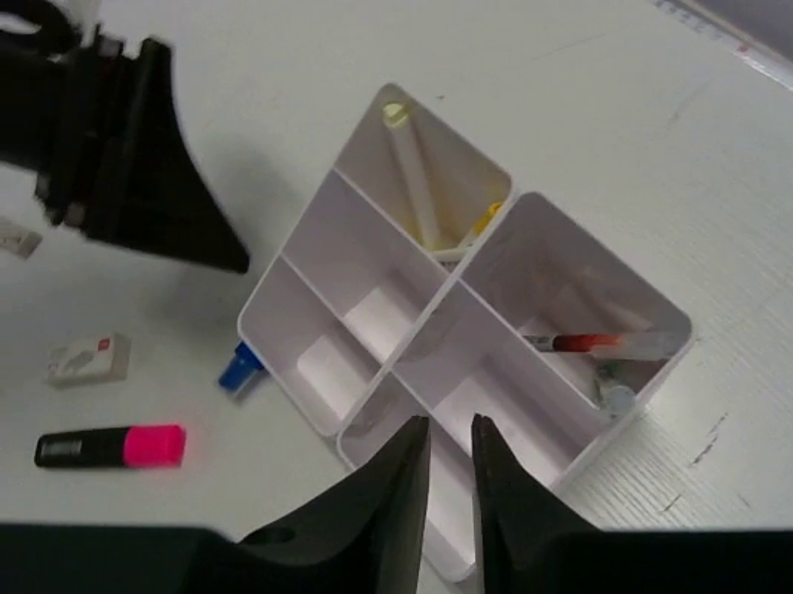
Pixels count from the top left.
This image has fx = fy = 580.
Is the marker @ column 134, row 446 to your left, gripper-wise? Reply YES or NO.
YES
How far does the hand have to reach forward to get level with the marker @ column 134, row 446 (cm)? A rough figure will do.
About 11cm.
